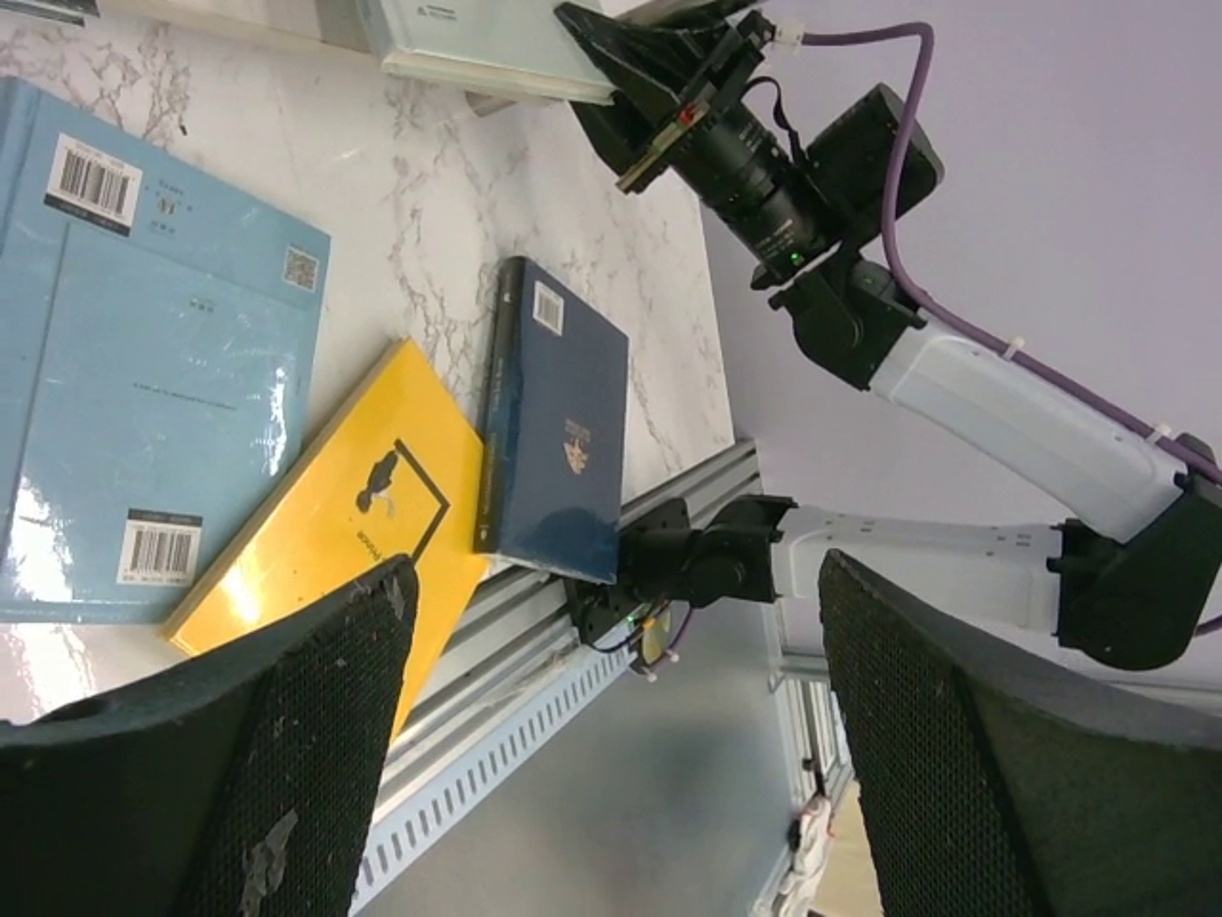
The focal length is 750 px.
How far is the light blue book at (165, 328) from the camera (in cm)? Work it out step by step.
Physical size ≈ 21.4 cm
Edges: (165, 153), (165, 618)
Size in pixels = 618 − 153 = 465 px
Distance from the camera = focal length × physical size / size in pixels = 750 × 21.4 / 465 = 34.5 cm
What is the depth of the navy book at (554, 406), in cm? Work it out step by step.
Physical size ≈ 21.8 cm
Edges: (545, 569), (562, 285)
Size in pixels = √((562 − 545)² + (569 − 285)²) = 285 px
Distance from the camera = focal length × physical size / size in pixels = 750 × 21.8 / 285 = 57.4 cm
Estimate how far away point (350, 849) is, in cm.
10.7
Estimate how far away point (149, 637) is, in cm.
34.0
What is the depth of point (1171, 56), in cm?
62.4
